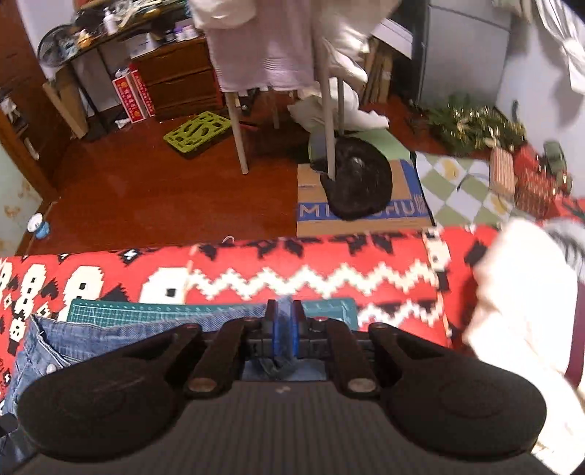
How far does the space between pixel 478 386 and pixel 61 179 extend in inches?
85.73

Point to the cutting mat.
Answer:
(146, 311)

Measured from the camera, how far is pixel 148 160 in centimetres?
128.4

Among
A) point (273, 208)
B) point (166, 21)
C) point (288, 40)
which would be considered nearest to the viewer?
point (288, 40)

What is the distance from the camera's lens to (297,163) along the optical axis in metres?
1.077

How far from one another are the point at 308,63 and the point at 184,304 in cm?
67.5

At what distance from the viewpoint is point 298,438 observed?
0.133ft

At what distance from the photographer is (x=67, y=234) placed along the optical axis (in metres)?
1.077

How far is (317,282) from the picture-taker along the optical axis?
22.3 cm

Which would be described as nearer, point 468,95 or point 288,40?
point 288,40

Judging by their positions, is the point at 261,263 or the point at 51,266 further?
the point at 51,266

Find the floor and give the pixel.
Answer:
[164, 190]

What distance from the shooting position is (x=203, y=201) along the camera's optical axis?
103.2cm

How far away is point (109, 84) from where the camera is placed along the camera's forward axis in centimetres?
159.7

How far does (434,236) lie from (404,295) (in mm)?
71

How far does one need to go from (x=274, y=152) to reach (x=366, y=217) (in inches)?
20.54

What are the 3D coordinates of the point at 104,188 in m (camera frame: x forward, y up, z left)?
(1.231, 0.280, 0.965)

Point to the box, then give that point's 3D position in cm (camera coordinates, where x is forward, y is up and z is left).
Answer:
[361,219], at (86.8, 6.8, -26.3)

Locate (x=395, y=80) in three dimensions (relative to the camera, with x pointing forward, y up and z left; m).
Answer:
(1.261, 0.912, -0.646)

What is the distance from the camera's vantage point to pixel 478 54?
33.46 inches

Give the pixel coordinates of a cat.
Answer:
(356, 182)
